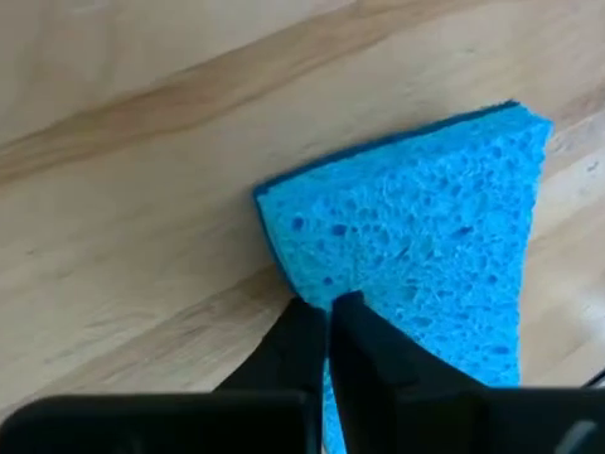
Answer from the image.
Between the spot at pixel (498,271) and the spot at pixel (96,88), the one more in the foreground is the spot at pixel (96,88).
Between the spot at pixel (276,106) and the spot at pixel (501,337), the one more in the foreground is the spot at pixel (276,106).
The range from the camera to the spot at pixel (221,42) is 0.070 m.
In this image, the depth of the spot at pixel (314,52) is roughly 0.078 m.
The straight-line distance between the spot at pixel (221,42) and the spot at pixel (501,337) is 0.110 m.
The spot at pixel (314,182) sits 0.088 m from the camera.
